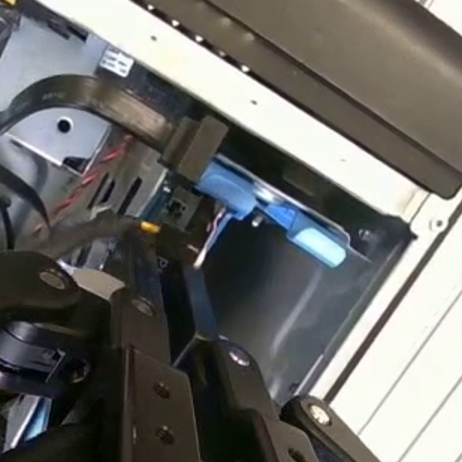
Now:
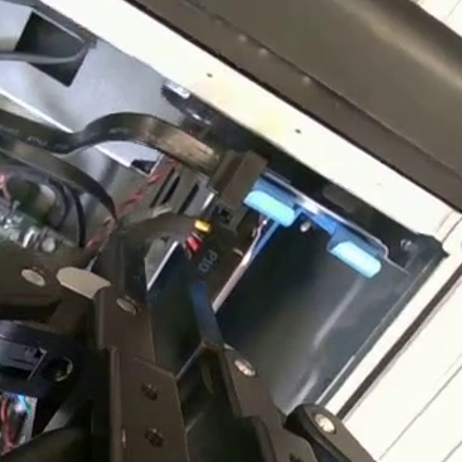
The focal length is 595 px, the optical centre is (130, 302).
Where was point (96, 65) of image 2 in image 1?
[20, 50]
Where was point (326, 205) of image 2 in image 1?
[285, 190]
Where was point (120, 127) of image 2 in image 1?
[55, 92]
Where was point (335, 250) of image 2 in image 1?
[297, 238]
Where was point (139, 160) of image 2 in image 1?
[72, 158]
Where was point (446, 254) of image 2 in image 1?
[414, 237]
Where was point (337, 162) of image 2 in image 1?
[297, 137]
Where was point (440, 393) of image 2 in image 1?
[385, 398]
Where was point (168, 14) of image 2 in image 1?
out of view
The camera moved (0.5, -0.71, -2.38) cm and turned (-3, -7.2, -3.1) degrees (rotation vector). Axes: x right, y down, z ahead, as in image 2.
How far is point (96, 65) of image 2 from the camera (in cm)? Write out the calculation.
Match in image 1: (20, 50)
Lens distortion: small
Corrected for the turn = (20, 50) rotated by (3, 7.2, 3.1) degrees = (109, 13)
Parallax in y = 13 - 65 = -52 px
Pixels from centre = 13 - 302 = -289 px
Depth = (focal length · move down - pixels from centre · move ahead) / parallax = (595 · (-0.71) - (-289) · (-2.38)) / (-52) = (-422.45 - 687.82) / (-52) = -1110.27 / (-52) = 21.4 cm
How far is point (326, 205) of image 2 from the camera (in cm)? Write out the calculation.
Match in image 1: (285, 190)
Lens distortion: small
Corrected for the turn = (285, 190) rotated by (3, 7.2, 3.1) degrees = (377, 163)
Parallax in x = 377 - 326 = 51 px
Pixels from centre = 377 - 130 = 247 px
Depth = (focal length · move right - pixels from centre · move ahead) / parallax = (595 · 0.5 - 247 · (-2.38)) / 51 = (297.5 - (-587.86)) / 51 = 885.36 / 51 = 17.4 cm
